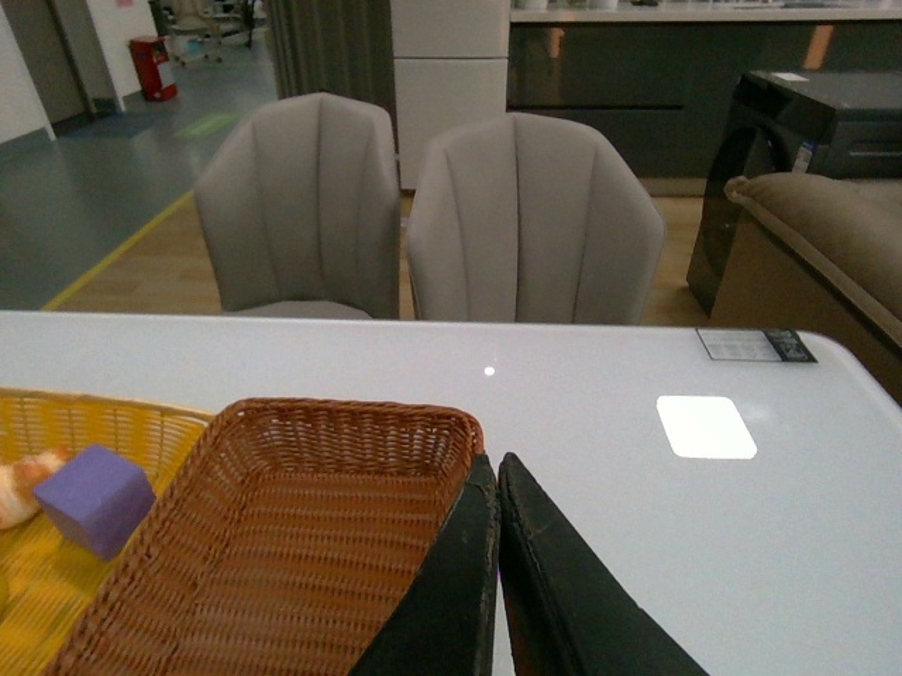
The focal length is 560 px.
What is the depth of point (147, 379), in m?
0.677
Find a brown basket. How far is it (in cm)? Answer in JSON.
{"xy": [286, 541], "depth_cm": 46.1}
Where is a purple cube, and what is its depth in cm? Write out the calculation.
Pixel: (99, 496)
Opposite edges: (64, 532), (133, 464)
Size in pixels = √((133 - 64)² + (532 - 464)²) = 97 px
Real size ≈ 7.4 cm
Depth = focal length × real size / size in pixels = 560 × 7.4 / 97 = 42.7 cm
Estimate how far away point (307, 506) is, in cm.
49.1
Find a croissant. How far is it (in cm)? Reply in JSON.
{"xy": [23, 475], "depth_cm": 48.5}
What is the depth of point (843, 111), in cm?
140.9
